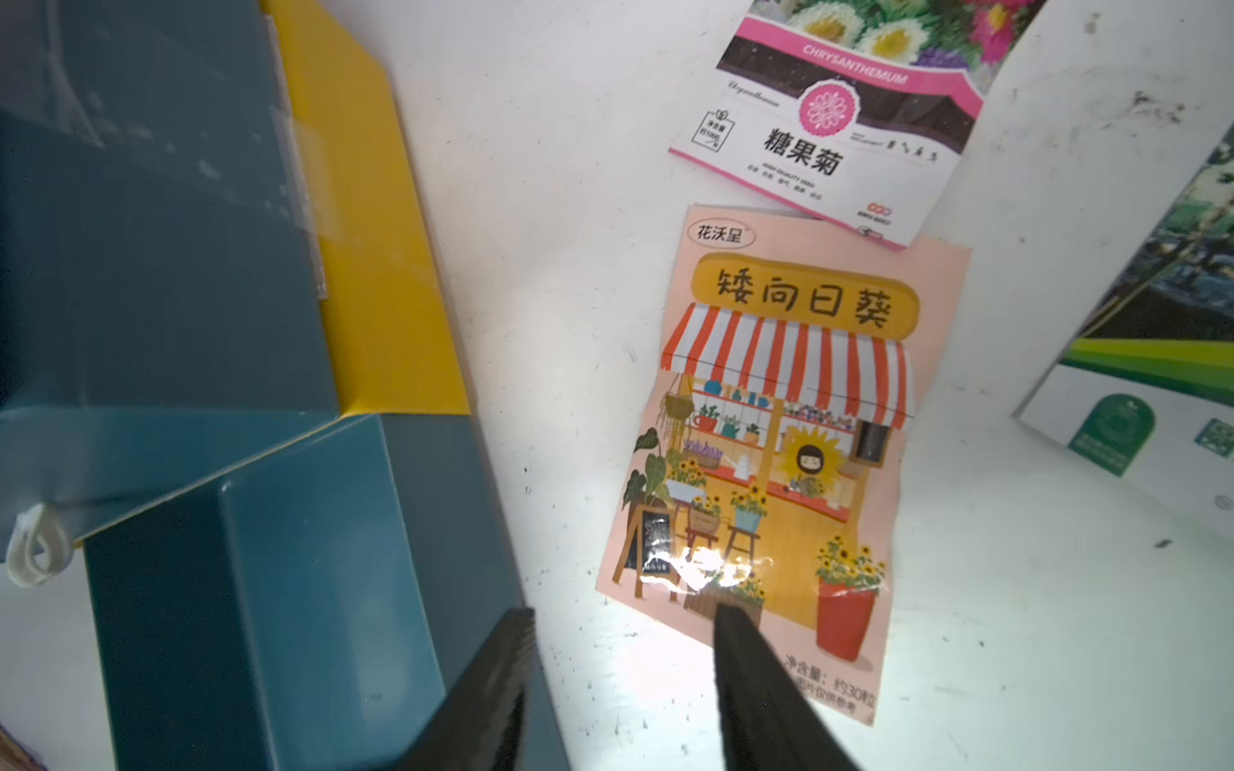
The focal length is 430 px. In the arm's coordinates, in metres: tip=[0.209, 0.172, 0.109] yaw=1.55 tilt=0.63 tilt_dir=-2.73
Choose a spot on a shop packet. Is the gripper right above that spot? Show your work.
Shop packet: pixel (769, 468)
Spot straight below the gripper: (686, 528)
Offset right in the picture ≈ 0.035 m
Offset up in the picture ≈ 0.027 m
Picture right, in the arm's axes = (cos(yaw), sin(yaw)) = (cos(1.55), sin(1.55)) = (0.021, 1.000)
Picture up, in the arm's axes = (-sin(yaw), cos(yaw)) = (-1.000, 0.021)
Move = offset right * picture right + offset up * picture up = 0.035 * (0.021, 1.000) + 0.027 * (-1.000, 0.021) = (-0.026, 0.036) m
Goal = tip + move = (0.209, 0.172) + (-0.026, 0.036) = (0.183, 0.208) m
Distance to move = sqrt((-0.026)^2 + 0.036^2) = 0.044 m
Lined up (within 0.02 m)? 0.044 >= 0.02, so no
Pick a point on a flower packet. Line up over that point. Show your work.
Flower packet: pixel (828, 133)
Spot straight below the gripper: (686, 528)
Offset right in the picture ≈ 0.064 m
Offset up in the picture ≈ 0.164 m
Picture right, in the arm's axes = (cos(yaw), sin(yaw)) = (cos(1.55), sin(1.55)) = (0.021, 1.000)
Picture up, in the arm's axes = (-sin(yaw), cos(yaw)) = (-1.000, 0.021)
Move = offset right * picture right + offset up * picture up = 0.064 * (0.021, 1.000) + 0.164 * (-1.000, 0.021) = (-0.163, 0.067) m
Goal = tip + move = (0.209, 0.172) + (-0.163, 0.067) = (0.046, 0.239) m
Distance to move = sqrt((-0.163)^2 + 0.067^2) = 0.176 m
Lined up already (within 0.02 m)? 0.176 >= 0.02, so no
